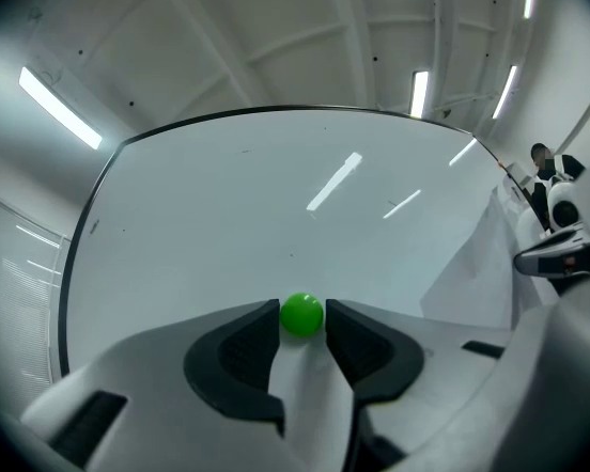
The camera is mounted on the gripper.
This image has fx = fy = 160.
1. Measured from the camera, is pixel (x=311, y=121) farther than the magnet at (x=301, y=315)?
Yes
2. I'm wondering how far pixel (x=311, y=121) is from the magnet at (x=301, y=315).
About 29 cm, straight-line.
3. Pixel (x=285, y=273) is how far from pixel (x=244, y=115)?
Best guess: 29 cm.
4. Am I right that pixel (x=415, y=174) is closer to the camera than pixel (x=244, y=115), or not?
Yes
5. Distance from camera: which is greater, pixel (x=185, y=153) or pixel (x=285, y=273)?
Pixel (x=185, y=153) is further.
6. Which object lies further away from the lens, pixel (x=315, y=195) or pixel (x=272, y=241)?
Pixel (x=315, y=195), I'd say.
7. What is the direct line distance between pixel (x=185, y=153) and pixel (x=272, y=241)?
Estimated: 19 cm.
